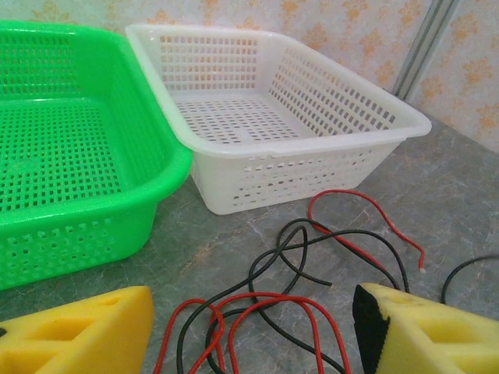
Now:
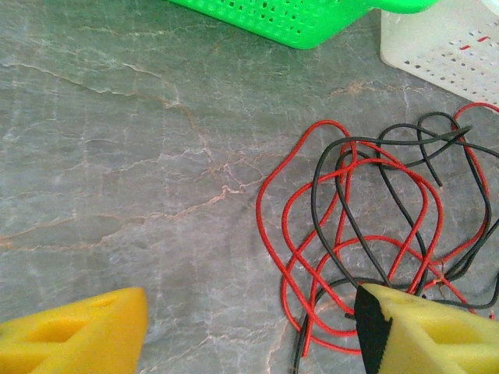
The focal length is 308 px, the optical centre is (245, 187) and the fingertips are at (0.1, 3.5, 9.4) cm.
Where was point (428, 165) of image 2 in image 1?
[305, 276]
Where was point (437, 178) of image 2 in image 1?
[323, 281]
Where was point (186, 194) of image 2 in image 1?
out of view
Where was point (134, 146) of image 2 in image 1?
out of view
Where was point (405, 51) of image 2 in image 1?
[223, 200]
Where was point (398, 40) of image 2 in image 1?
[212, 197]
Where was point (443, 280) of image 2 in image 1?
out of view
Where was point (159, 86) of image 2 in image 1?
out of view
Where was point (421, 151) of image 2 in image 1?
[291, 269]
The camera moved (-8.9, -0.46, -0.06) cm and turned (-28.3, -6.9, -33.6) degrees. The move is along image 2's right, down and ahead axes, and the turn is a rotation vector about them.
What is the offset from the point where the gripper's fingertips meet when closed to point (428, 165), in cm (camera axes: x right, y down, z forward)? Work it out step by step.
In image 1: (305, 276)
Lens distortion: small
Corrected for the turn = (305, 276) rotated by (28.3, 6.9, 33.6) degrees = (324, 158)
Shift in x = 324 - 428 = -104 px
Pixels from centre = 324 - 245 = 79 px
Depth = (focal length * move right - pixels from centre * move ahead) / shift = (308 * (-8.9) - 79 * (-0.06)) / (-104) = (-2741.2 - (-4.74)) / (-104) = -2736.46 / (-104) = 26.3 cm
Right of the camera ≈ 15.8 cm
Down from the camera ≈ -1.9 cm
From the fingertips = (right, down, depth) - fingertips = (15.8, -1.9, 26.3) - (0.1, 3.5, 9.4) = (15.7, -5.4, 16.9) cm
Would the fingertips close on that exact spot? no
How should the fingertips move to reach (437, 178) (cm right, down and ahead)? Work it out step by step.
In image 1: (323, 281)
Lens distortion: small
Corrected for the turn = (323, 281) rotated by (28.3, 6.9, 33.6) degrees = (336, 172)
Shift in x = 336 - 437 = -101 px
Pixels from centre = 336 - 245 = 91 px
Depth = (focal length * move right - pixels from centre * move ahead) / shift = (308 * (-8.9) - 91 * (-0.06)) / (-101) = (-2741.2 - (-5.46)) / (-101) = -2735.74 / (-101) = 27.1 cm
Right of the camera ≈ 17.1 cm
Down from the camera ≈ -0.9 cm
From the fingertips = (right, down, depth) - fingertips = (17.1, -0.9, 27.1) - (0.1, 3.5, 9.4) = (17.0, -4.4, 17.7) cm
Would the fingertips close on that exact spot? no
